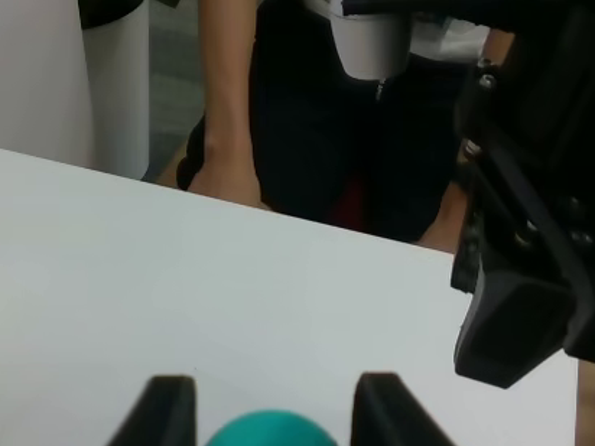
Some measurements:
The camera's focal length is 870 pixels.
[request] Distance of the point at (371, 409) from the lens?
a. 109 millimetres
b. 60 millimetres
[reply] a
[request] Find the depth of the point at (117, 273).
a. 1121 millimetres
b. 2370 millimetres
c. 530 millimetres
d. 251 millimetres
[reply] c
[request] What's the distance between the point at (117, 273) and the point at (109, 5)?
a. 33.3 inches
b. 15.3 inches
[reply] a
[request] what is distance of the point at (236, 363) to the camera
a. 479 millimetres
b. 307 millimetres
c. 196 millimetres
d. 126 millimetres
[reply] a
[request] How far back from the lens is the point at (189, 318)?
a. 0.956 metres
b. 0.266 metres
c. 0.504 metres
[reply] c
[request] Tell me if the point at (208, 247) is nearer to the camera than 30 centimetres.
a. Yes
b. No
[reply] b
